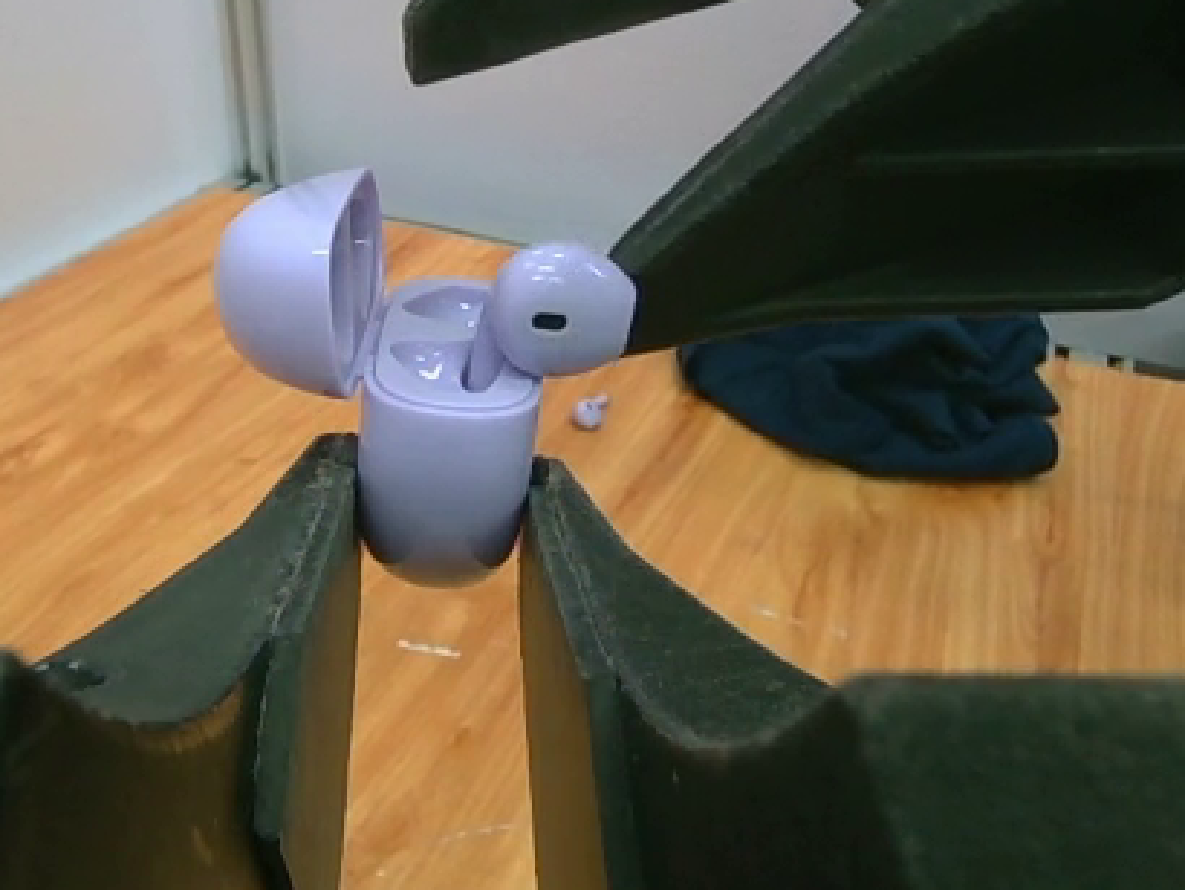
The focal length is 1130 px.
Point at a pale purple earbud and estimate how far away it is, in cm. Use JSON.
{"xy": [559, 307], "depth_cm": 12.4}
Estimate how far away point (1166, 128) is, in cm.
13.2
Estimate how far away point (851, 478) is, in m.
0.562
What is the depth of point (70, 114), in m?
0.817
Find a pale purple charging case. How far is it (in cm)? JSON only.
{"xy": [443, 452], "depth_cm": 12.0}
